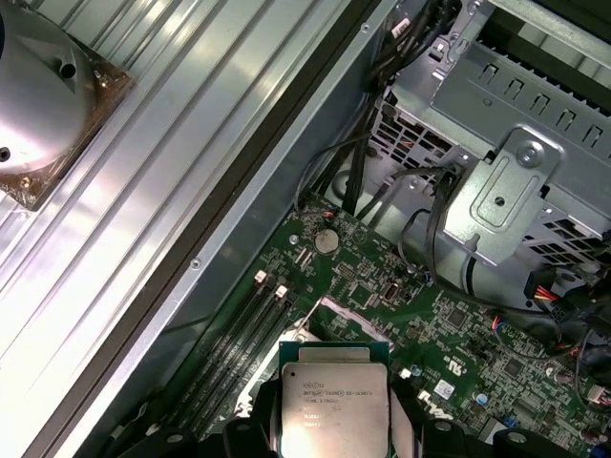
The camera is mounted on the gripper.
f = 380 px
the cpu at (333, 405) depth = 15.0 cm
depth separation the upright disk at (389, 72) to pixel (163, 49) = not in this picture
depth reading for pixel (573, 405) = 29.5 cm
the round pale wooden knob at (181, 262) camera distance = not visible
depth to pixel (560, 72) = 24.3 cm
